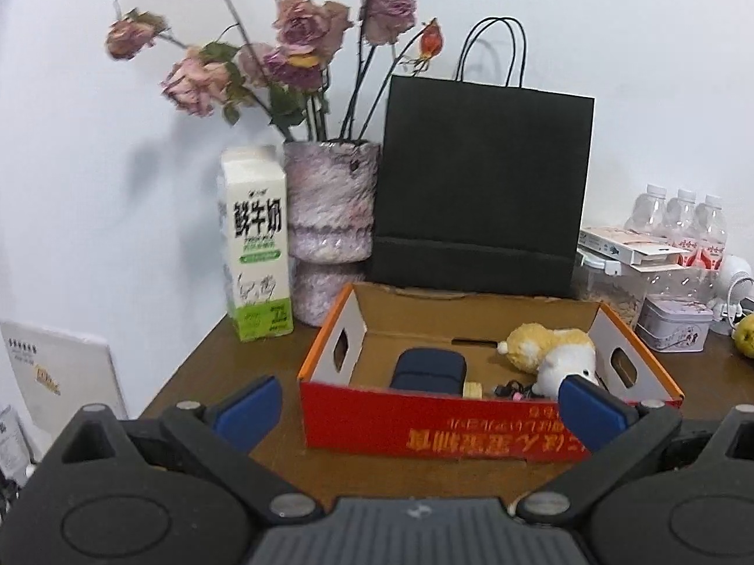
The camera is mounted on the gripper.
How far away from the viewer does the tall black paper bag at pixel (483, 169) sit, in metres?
It's about 0.508m away.
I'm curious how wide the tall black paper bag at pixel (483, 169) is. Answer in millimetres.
I'd estimate 250mm.
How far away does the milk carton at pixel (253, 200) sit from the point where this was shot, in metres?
Looks like 0.464m.
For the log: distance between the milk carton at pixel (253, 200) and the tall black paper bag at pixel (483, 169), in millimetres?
Roughly 271mm.
